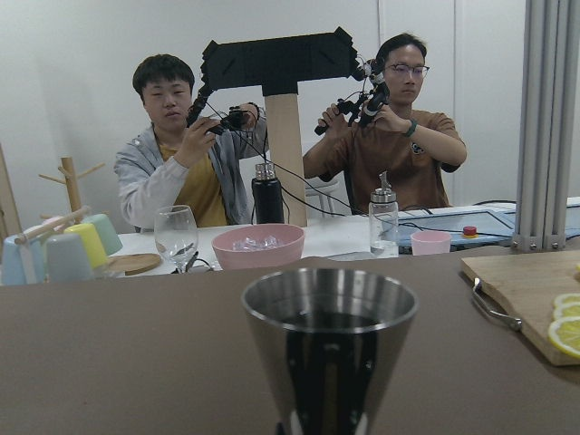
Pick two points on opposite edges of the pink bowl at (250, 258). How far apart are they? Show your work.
True size ≈ 17.4 cm
Opposite edges: (214, 249), (303, 241)
Size in pixels = √((303 - 214)² + (249 - 241)²) = 89 px
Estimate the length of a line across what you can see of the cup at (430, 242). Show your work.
True size ≈ 6.9 cm
Opposite edges: (411, 242), (449, 242)
Size in pixels = 449 - 411 = 38 px
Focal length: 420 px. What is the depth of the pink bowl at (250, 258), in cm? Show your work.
Distance from the camera = focal length · true size / size in pixels = 420 · 17.4 / 89 = 82.1 cm
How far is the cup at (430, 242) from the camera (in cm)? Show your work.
Distance from the camera = focal length · true size / size in pixels = 420 · 6.9 / 38 = 76.3 cm
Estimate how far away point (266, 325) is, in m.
0.176
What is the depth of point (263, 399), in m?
0.368
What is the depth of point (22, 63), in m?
2.371
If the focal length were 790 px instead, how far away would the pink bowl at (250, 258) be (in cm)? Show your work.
Distance from the camera = focal length · true size / size in pixels = 790 · 17.4 / 89 = 154.4 cm
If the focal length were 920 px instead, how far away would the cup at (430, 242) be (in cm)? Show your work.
Distance from the camera = focal length · true size / size in pixels = 920 · 6.9 / 38 = 167.1 cm
